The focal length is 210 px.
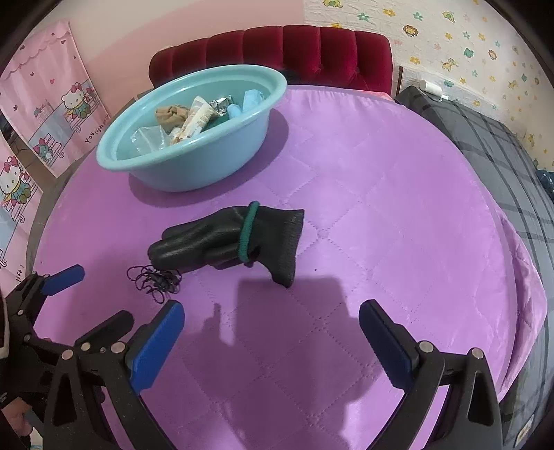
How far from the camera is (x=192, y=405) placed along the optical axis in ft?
0.456

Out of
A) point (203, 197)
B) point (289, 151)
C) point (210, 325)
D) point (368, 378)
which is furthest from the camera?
point (289, 151)

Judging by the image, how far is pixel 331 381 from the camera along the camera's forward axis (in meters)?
0.140

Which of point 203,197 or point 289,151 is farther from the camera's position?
point 289,151

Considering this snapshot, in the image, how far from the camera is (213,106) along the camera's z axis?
10.99 inches

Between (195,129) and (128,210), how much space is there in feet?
0.491

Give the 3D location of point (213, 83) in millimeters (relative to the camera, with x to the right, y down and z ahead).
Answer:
(-104, -275, 289)

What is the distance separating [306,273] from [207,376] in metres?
0.130

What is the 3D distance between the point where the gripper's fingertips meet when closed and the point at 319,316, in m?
0.061

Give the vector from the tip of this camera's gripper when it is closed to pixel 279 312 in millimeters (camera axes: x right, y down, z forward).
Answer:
(5, 25, 45)

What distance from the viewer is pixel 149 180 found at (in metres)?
0.205

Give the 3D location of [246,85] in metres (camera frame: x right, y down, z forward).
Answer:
(-0.043, -0.248, 0.274)

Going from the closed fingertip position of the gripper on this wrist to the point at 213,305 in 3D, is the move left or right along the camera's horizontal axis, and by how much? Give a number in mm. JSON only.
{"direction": "left", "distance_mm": 56}

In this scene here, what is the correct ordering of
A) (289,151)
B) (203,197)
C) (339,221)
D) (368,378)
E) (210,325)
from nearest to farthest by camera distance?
(368,378)
(210,325)
(339,221)
(203,197)
(289,151)

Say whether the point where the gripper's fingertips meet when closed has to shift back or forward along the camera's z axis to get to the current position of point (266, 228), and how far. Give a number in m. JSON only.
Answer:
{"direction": "forward", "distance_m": 0.034}

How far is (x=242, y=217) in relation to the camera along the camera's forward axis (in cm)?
18.0

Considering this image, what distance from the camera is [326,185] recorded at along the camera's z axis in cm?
23.3

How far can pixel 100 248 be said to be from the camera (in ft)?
0.749

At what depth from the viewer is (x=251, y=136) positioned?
216 millimetres

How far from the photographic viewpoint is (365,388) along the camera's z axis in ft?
0.431

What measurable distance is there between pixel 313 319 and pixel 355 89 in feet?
3.418

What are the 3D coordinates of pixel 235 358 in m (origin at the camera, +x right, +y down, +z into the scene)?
(-0.032, 0.101, 0.159)

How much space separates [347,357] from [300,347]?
4.1 cm

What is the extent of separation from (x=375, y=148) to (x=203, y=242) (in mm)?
255

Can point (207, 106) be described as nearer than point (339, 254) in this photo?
No

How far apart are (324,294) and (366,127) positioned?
269 millimetres
